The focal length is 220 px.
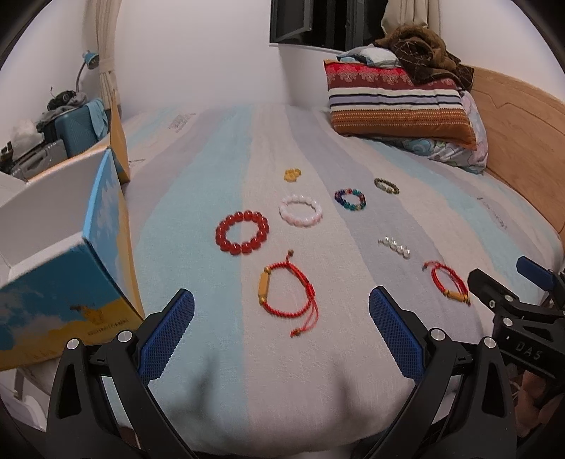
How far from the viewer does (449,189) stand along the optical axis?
46.6cm

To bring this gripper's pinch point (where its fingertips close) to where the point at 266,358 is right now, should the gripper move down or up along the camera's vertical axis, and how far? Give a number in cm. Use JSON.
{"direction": "down", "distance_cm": 7.3}

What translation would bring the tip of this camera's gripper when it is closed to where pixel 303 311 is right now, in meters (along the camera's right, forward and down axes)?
(0.023, 0.070, 0.043)

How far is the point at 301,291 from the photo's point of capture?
0.720 ft

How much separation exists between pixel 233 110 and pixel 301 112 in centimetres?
36.5

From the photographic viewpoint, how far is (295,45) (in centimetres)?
90.7

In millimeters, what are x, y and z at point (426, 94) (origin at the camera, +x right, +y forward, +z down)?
(619, 627, -584)

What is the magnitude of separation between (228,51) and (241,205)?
115.2 centimetres

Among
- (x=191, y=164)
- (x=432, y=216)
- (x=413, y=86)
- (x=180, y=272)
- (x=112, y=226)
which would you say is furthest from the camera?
(x=413, y=86)

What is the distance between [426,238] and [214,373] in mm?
347

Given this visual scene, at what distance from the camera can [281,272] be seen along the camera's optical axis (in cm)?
23.9

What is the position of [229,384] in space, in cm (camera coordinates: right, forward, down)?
(-4.3, 14.2, 12.5)

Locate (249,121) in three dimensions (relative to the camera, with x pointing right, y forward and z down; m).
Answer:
(-0.141, 0.878, -0.497)

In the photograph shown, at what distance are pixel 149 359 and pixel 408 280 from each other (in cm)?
27.2

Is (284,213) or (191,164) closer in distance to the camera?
(284,213)

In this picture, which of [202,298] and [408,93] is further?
[408,93]

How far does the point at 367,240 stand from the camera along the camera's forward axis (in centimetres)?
28.8

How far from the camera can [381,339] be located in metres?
0.176

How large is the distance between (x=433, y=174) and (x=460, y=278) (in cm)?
46.8

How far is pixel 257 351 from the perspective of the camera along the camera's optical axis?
0.168 metres

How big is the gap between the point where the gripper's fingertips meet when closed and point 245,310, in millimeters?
88

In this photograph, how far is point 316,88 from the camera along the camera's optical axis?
42.57 inches

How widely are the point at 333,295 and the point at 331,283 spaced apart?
16 mm

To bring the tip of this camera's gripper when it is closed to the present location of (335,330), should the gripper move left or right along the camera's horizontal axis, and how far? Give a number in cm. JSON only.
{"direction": "right", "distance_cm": 5.2}

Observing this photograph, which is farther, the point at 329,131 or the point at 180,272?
the point at 329,131

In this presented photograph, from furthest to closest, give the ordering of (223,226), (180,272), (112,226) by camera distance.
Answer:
(223,226), (180,272), (112,226)

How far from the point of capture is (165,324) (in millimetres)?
78
